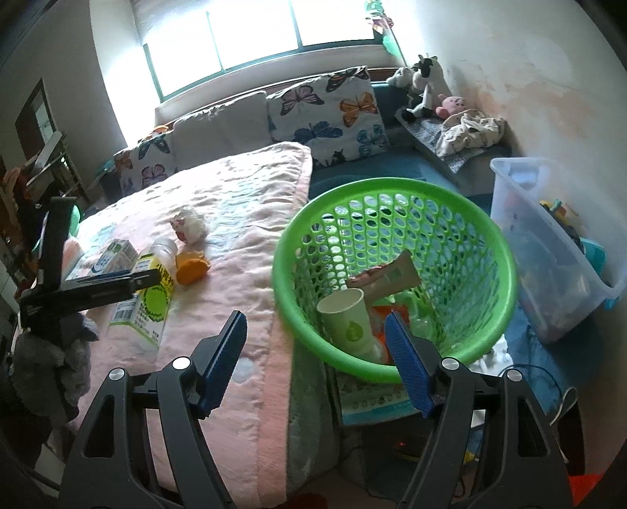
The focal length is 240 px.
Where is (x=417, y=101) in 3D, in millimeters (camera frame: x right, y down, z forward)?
(536, -788, 1002)

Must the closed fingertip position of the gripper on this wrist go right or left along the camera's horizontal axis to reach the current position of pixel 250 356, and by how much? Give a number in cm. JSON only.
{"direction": "left", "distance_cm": 5.8}

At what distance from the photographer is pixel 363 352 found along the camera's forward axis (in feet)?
1.05

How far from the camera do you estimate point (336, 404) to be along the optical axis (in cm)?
34.0

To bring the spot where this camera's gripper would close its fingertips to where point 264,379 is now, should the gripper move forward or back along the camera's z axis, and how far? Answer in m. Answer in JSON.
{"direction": "forward", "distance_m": 0.045}

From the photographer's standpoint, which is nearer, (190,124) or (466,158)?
(466,158)

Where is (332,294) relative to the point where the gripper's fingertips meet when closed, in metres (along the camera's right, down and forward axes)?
(0.024, 0.026, 0.227)

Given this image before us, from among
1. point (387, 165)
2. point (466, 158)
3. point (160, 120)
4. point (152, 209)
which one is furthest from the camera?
point (160, 120)

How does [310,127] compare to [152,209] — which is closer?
[152,209]

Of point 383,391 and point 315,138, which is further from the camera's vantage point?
point 315,138

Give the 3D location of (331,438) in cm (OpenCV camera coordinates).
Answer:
(2.5, 28.3, 28.7)

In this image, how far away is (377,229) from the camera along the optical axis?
14.69 inches

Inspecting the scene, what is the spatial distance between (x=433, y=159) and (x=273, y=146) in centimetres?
75.7

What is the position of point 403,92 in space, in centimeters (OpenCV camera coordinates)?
(48.9, -88.7, 106.5)

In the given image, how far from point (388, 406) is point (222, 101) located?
193.2cm

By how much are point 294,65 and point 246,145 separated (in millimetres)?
1016

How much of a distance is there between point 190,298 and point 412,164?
1.07 m

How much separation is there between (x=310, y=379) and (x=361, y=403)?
19.1cm

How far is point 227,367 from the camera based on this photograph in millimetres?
85

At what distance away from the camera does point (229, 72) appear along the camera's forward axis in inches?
61.17

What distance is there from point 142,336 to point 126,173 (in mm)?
1508

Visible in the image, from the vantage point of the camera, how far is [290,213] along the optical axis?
1.115 feet

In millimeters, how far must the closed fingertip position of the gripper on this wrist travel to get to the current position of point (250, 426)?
111

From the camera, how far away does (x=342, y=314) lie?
30.2 centimetres

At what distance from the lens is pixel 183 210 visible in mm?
316

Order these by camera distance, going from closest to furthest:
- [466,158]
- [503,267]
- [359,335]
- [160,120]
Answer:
[503,267]
[359,335]
[466,158]
[160,120]

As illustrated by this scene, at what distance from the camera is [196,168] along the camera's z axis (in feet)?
1.98
